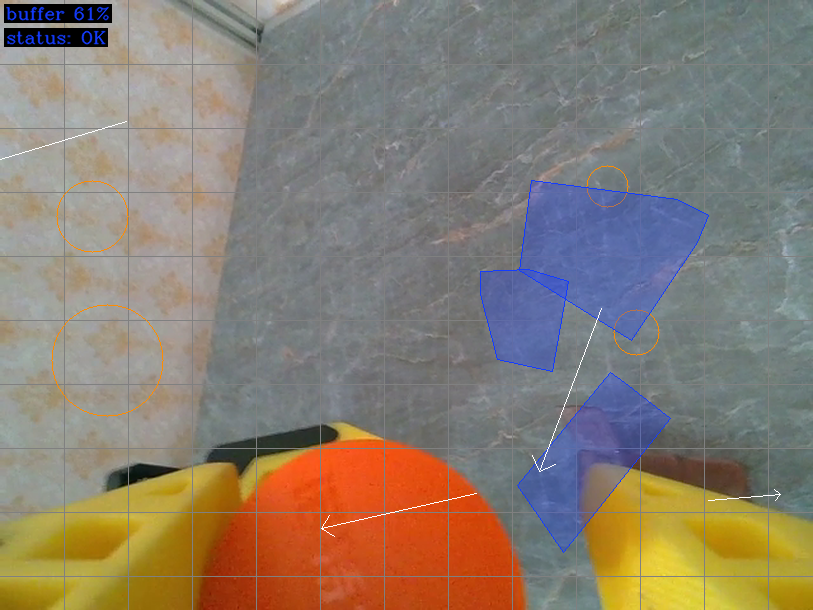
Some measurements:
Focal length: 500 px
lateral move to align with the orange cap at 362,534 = 0.8 centimetres to the left.
